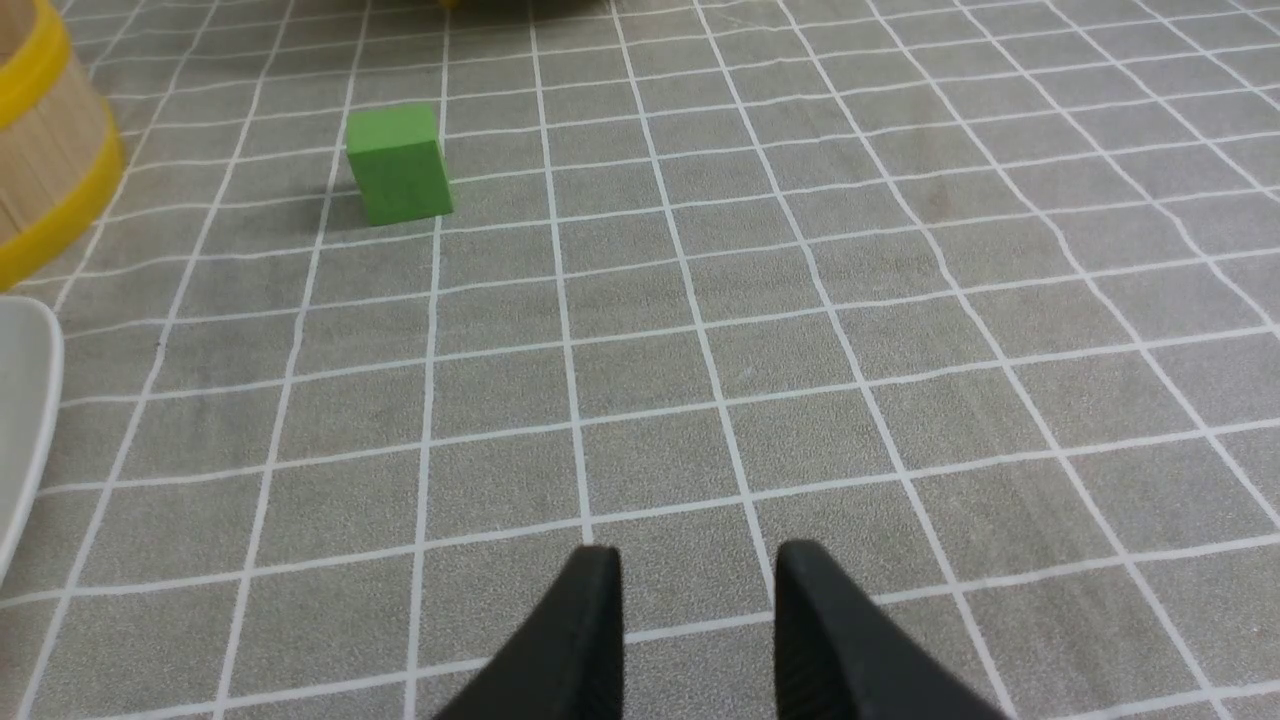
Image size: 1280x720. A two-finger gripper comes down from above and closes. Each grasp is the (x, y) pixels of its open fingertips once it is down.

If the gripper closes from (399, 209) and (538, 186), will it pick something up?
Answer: No

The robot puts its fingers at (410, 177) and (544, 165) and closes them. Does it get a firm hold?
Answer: No

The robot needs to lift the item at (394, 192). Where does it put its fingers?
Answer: [[337, 195], [474, 174]]

